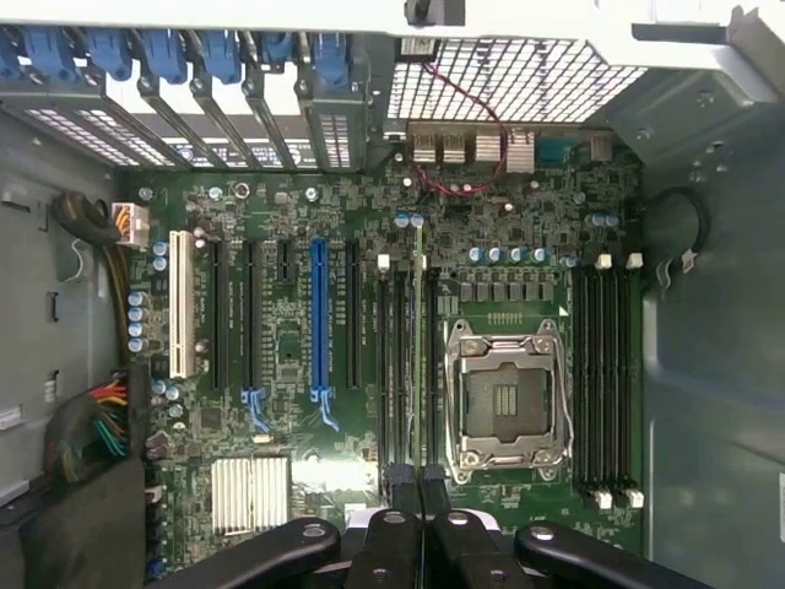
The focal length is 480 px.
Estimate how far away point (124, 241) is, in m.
0.27
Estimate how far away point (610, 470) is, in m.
0.31
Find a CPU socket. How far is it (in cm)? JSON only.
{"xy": [508, 420], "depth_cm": 30.4}
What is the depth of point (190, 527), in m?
0.29
